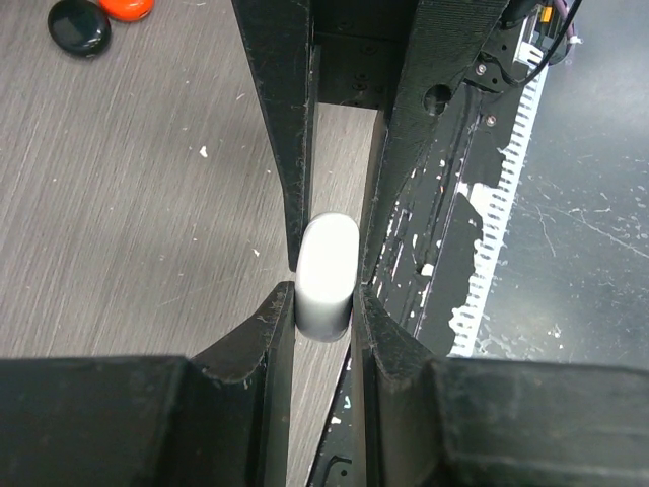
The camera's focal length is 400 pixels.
[request] How far forward, along the gripper's axis, is the black puck at x=77, y=24 from the tips of the jaws, in centimetres?
[reply] 27.8 cm
[request] Are my finger tips less than 0.9 cm off from the white earbud at x=328, y=263? True or false?
[reply] false
[request] left/right distance from the fingertips to the black puck at x=77, y=24
Report lengths in centimetres.
[reply] left: 21.1 cm
